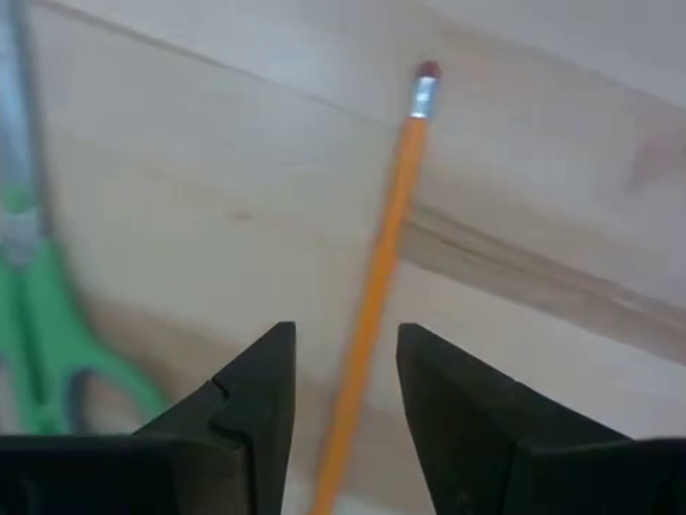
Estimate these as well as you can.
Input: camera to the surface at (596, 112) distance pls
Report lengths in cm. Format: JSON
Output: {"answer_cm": 17.9}
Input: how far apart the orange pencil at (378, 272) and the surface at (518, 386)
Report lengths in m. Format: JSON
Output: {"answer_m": 0.100}
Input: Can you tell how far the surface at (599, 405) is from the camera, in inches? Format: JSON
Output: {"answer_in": 7.3}
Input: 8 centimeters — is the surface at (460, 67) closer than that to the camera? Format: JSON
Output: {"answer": false}
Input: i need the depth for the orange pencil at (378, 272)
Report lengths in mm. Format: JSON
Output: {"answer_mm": 174}
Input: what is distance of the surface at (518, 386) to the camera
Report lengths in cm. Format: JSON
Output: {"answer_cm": 7.6}
